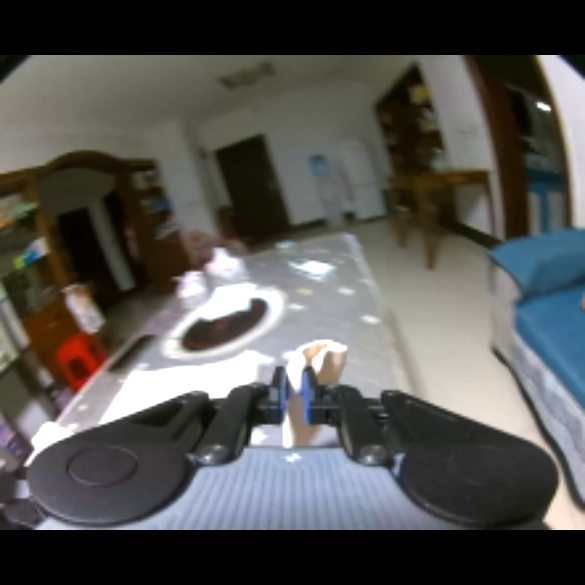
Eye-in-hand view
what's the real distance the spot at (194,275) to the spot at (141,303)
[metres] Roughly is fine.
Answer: 3.7 metres
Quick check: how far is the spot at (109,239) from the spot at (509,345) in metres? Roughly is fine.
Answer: 5.7 metres
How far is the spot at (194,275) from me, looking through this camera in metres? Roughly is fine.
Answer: 0.9 metres
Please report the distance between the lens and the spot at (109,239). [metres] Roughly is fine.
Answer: 4.2 metres
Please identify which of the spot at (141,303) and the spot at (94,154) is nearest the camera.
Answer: the spot at (94,154)
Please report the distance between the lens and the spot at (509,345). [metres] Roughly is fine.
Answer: 0.8 metres
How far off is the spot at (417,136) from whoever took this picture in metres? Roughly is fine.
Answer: 2.8 metres
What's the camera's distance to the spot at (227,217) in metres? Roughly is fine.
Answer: 4.4 metres
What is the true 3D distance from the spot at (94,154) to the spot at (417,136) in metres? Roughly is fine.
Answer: 4.2 metres
